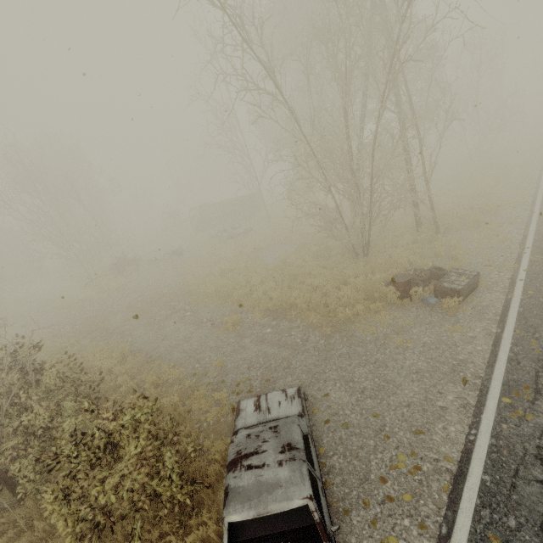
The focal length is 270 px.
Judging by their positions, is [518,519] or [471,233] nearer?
[518,519]

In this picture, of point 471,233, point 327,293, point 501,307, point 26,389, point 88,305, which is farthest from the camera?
point 88,305

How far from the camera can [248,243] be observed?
20422mm

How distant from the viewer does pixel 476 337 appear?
704cm

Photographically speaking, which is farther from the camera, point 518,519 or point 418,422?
point 418,422

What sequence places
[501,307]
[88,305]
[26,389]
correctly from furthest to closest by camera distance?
[88,305] > [501,307] > [26,389]

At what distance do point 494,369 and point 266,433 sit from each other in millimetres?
5160

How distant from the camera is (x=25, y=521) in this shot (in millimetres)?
5941

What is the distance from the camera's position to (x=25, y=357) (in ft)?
25.0

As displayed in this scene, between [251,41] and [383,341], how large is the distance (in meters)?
9.86

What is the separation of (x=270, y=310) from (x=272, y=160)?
19.5 feet

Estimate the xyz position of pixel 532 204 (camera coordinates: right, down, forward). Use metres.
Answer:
(12.66, -3.23, 13.17)

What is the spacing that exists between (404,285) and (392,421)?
4.50m

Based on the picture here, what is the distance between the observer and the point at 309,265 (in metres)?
13.0

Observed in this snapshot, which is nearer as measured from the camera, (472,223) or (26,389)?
(26,389)

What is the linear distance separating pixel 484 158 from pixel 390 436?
28.9 meters

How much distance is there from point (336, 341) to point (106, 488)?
253 inches

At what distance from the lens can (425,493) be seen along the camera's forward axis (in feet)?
14.7

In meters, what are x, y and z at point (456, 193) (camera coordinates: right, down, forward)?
(12.03, -5.09, 17.62)
